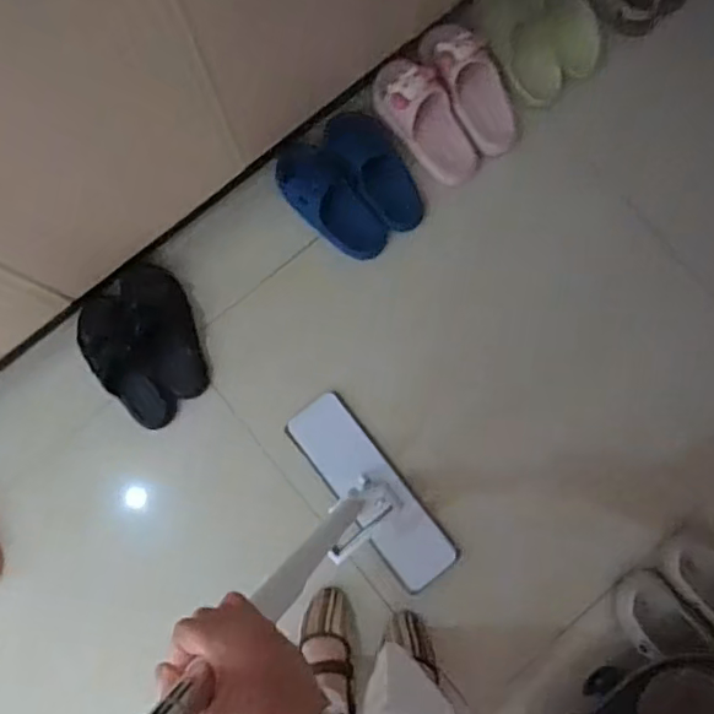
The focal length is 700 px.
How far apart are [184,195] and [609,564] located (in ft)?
3.135

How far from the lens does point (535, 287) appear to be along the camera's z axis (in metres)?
1.292

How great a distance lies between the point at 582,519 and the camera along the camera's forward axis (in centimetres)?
123.1

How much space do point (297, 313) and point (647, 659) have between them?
80.8 centimetres

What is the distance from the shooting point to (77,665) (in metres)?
1.187

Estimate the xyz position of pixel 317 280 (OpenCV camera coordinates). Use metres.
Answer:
(-0.070, -0.135, 1.232)

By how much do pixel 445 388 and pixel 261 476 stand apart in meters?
0.362

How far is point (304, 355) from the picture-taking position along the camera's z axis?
4.042ft

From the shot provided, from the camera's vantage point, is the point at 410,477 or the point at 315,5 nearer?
the point at 315,5

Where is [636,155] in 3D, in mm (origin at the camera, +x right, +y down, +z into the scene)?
(526, -381, 1323)

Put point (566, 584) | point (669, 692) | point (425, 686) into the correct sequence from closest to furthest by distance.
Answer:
point (425, 686) < point (669, 692) < point (566, 584)

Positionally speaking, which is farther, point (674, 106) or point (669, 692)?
point (674, 106)

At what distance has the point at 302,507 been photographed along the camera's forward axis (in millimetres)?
1198

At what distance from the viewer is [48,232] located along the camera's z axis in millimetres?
1054

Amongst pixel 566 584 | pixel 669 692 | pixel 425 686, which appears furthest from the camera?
pixel 566 584

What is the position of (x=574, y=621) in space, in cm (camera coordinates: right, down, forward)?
(37.0, 44.9, 119.2)

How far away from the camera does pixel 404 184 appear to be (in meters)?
1.221

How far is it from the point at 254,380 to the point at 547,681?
70.8 centimetres

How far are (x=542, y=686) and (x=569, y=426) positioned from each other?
0.441 meters

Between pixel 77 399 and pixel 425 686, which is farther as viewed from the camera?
pixel 77 399

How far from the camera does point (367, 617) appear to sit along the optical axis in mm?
1183

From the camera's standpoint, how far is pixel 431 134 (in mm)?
1222

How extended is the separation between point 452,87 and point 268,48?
0.323m
